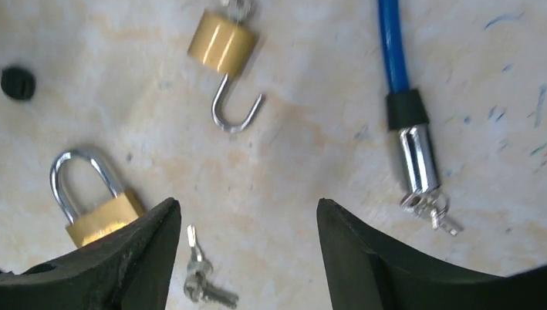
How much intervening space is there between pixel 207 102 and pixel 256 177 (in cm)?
6.3

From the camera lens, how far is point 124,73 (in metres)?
0.239

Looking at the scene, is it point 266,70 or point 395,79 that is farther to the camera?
point 266,70

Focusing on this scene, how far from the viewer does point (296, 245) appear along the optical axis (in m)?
0.242

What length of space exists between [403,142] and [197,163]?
0.458 feet

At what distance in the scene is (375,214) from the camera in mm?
228

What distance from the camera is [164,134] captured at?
243mm

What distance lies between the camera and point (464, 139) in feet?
0.691

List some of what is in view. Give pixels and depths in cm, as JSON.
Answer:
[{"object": "small brass padlock", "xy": [224, 42], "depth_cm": 20.8}, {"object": "large brass padlock", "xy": [96, 203], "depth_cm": 26.3}, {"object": "black-headed key", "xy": [17, 82], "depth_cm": 24.7}]

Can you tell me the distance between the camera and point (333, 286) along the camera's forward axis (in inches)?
4.73

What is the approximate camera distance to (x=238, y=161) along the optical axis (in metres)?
0.237

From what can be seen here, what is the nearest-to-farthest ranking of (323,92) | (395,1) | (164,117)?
(395,1) → (323,92) → (164,117)

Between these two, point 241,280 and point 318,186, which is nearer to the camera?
point 318,186

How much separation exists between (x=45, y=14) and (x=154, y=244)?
232 mm

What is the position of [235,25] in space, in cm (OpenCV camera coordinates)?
(-2.4, -8.1, 20.7)

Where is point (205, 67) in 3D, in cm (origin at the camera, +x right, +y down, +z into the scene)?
(-4.7, -6.0, 22.9)

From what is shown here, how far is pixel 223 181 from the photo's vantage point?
24.2 cm

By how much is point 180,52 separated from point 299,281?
186mm
